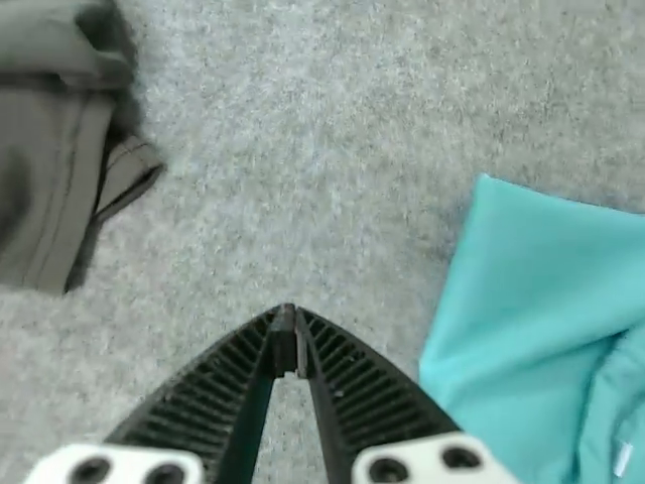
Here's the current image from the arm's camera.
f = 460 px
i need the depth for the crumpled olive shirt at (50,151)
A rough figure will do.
~19 cm.

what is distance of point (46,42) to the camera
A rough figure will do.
~17 cm.

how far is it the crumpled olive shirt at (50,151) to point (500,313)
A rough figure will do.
~21 cm.

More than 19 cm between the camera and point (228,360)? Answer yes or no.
No.

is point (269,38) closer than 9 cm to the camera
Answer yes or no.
No.

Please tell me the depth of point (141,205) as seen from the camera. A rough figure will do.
~21 cm.

